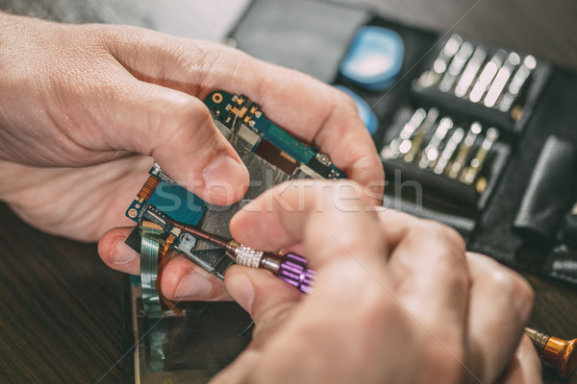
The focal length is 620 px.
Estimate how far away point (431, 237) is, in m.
0.170
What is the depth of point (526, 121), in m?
0.250
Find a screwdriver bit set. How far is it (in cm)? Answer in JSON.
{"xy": [483, 82], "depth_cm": 26.3}
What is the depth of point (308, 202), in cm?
16.1
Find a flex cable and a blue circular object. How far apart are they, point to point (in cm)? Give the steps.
Flex cable: pixel (150, 271), depth ≈ 19.6 cm
Blue circular object: pixel (374, 59), depth ≈ 26.7 cm
Difference in the image plane ≈ 11.5 cm
Depth difference = 26.7 − 19.6 = 7.1 cm
Total distance = √(difference in the image plane² + depth difference²) = √(11.5² + 7.1²) = 13.5 cm
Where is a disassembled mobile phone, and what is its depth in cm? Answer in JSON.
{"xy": [193, 210], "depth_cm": 19.3}
